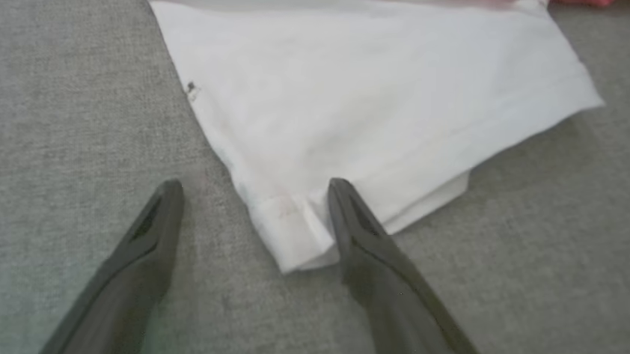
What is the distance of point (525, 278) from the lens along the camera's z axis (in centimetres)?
10.5

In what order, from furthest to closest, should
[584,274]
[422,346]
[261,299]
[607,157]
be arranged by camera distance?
[607,157]
[584,274]
[261,299]
[422,346]

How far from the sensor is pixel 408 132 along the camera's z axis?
0.379 feet

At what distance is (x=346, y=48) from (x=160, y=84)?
0.214 feet

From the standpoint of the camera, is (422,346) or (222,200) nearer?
(422,346)

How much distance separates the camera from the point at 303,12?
0.13 metres

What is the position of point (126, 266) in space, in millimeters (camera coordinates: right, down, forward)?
(-38, 18, 70)

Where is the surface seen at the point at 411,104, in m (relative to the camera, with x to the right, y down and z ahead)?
(0.030, -0.023, 0.120)

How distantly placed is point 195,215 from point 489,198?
84mm

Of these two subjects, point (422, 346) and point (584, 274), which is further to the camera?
point (584, 274)

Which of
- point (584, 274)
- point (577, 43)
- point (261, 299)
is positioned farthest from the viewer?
point (577, 43)

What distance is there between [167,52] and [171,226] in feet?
0.23

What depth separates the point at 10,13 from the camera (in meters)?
0.12

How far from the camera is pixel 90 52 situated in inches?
4.55

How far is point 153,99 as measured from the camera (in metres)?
0.11

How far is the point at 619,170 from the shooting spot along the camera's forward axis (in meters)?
0.13

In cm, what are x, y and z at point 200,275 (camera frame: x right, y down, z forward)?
(-2.8, 2.5, 8.9)

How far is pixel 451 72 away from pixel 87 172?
0.387ft

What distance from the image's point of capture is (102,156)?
98mm

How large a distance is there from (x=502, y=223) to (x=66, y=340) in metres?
0.11

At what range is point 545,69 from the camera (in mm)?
127

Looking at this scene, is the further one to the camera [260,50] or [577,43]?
[577,43]
